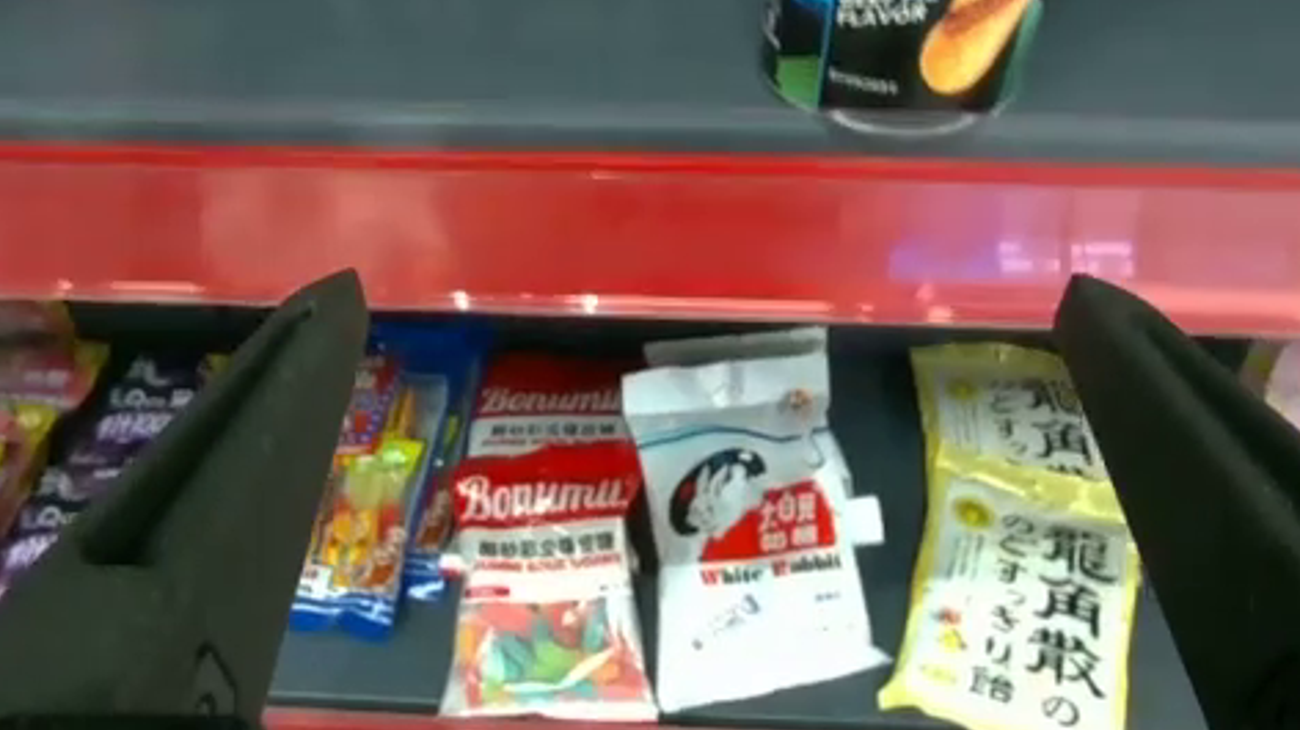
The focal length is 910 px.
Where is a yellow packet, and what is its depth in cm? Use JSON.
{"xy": [1023, 585], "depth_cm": 56.6}
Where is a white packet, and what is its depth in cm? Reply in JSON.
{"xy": [767, 634], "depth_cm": 54.9}
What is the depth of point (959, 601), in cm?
56.0
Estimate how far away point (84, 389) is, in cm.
69.2
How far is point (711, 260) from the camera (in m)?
0.293
